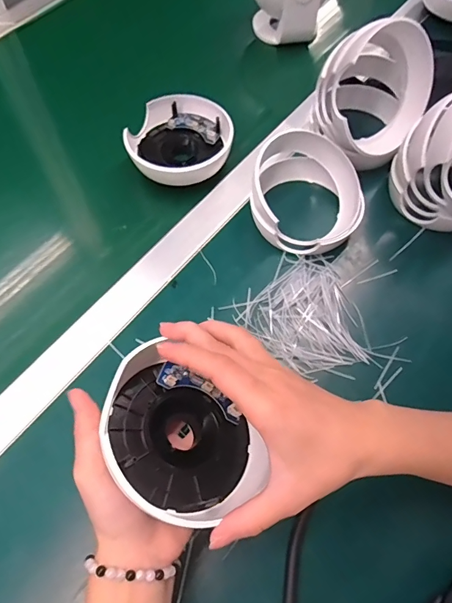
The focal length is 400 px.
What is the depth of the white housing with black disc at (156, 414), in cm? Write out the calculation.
Edges: (120, 363), (255, 496)
Physical span ≈ 12.8 cm
Span in pixels = √((255 − 120)² + (496 − 363)²) = 190 px
Depth = focal length × physical span ÷ span in pixels = 400 × 12.8 ÷ 190 = 26.9 cm
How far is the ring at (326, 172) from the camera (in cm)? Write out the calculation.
Edges: (306, 129), (306, 255)
Physical span ≈ 12.9 cm
Span in pixels = 255 − 129 = 126 px
Depth = focal length × physical span ÷ span in pixels = 400 × 12.9 ÷ 126 = 41.0 cm
